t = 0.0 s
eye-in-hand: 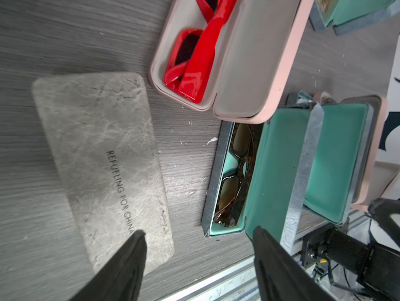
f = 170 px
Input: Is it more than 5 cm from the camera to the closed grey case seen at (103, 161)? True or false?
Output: True
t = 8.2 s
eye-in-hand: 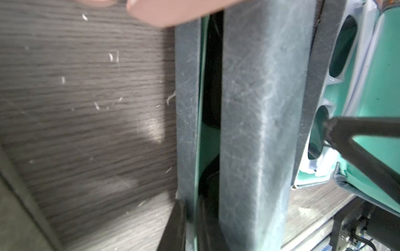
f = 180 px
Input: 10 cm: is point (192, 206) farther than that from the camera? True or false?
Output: False
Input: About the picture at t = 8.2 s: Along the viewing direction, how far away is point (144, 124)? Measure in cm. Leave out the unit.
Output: 9.0
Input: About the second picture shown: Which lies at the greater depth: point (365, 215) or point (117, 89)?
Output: point (365, 215)
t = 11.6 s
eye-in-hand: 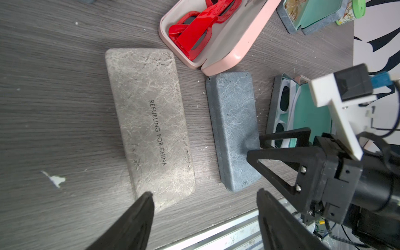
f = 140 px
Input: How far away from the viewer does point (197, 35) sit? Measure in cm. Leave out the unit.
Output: 18.6
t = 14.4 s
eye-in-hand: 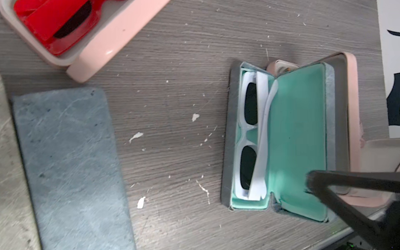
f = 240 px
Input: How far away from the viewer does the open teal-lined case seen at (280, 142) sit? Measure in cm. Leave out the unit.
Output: 32.4
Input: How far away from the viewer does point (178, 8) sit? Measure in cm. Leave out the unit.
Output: 27.5
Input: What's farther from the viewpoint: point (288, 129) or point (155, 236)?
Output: point (288, 129)
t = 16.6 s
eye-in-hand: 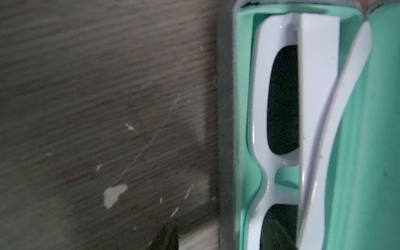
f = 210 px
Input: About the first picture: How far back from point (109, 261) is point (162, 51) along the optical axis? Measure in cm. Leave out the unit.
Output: 7.7
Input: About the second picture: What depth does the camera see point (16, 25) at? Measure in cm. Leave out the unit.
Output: 5.4
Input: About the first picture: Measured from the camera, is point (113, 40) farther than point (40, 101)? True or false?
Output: True
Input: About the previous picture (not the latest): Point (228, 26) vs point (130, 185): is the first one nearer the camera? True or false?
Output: False
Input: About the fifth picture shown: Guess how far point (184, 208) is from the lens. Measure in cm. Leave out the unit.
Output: 9.7
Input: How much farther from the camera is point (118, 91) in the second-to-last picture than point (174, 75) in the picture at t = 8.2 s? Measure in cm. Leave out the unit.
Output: 13.0
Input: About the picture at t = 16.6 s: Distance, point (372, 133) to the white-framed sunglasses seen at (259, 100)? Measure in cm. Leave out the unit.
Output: 5.8
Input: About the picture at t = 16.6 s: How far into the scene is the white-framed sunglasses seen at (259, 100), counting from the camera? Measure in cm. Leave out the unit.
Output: 7.6
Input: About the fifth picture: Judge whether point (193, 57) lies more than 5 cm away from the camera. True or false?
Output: True
